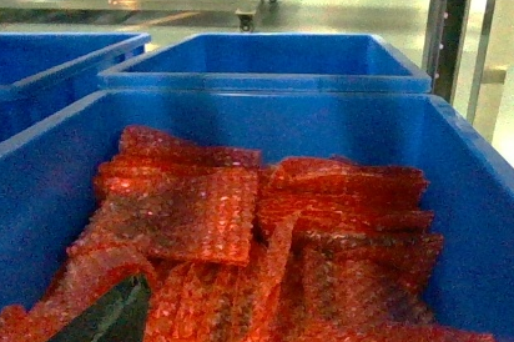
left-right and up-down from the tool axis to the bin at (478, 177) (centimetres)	right by 10.7; down by 9.8
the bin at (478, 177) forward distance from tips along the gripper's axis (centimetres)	21.5
